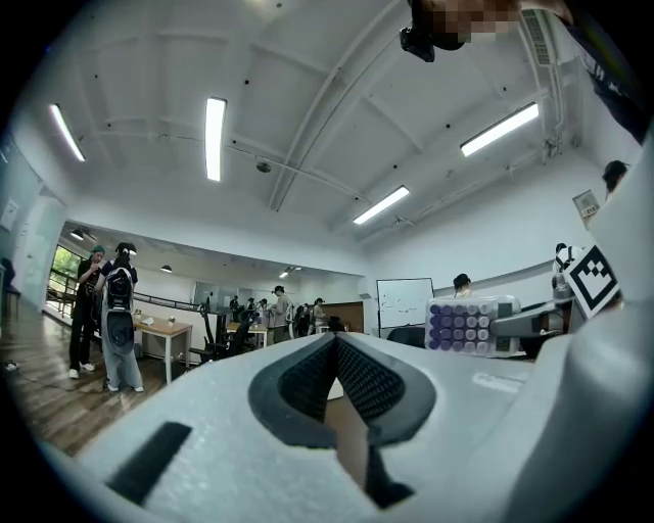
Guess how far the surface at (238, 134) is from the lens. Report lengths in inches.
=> 68.5 in
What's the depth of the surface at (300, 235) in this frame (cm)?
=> 355.1 cm
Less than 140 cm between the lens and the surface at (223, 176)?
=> no
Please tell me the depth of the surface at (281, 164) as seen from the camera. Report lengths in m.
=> 1.758 m
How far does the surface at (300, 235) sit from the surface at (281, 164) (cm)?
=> 190.9 cm
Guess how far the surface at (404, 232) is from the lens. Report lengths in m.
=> 3.501 m
